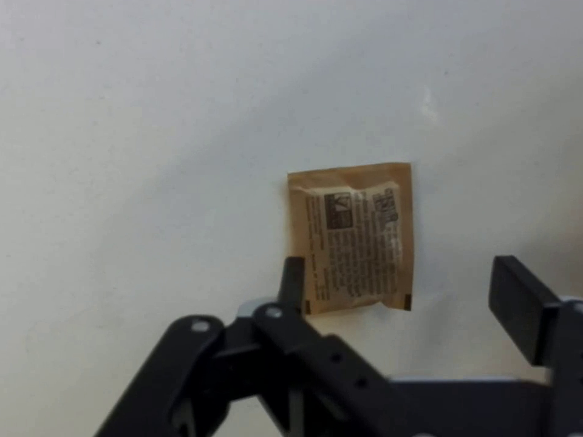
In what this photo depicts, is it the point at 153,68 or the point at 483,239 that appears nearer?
the point at 153,68

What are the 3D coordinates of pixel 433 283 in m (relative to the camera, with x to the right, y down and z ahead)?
(0.064, 0.029, 0.197)

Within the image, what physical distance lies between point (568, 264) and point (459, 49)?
10.9 centimetres

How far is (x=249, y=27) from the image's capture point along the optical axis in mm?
164

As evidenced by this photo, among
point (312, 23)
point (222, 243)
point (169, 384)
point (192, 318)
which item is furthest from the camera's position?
point (222, 243)

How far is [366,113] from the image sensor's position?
17.4cm

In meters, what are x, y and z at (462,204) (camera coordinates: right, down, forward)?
(0.073, -0.006, 0.186)

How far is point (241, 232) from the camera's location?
0.187 meters

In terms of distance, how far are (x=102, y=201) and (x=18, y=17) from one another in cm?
6.9

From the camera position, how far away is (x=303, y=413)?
0.333ft

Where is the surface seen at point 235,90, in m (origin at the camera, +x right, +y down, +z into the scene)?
(-0.021, -0.049, 0.171)

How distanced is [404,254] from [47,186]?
14.6 centimetres

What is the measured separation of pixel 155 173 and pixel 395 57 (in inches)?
4.06

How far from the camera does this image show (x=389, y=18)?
164 millimetres

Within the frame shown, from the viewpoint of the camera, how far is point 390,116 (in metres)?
0.174

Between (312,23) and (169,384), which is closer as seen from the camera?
(169,384)

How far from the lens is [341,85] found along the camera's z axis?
171mm

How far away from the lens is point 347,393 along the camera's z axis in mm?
82

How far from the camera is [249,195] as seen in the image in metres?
0.183

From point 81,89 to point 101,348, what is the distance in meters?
0.110

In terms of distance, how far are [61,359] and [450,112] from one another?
0.197m

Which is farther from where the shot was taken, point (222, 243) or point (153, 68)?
point (222, 243)

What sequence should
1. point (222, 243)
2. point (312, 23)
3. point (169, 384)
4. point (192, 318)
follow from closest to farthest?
1. point (169, 384)
2. point (192, 318)
3. point (312, 23)
4. point (222, 243)
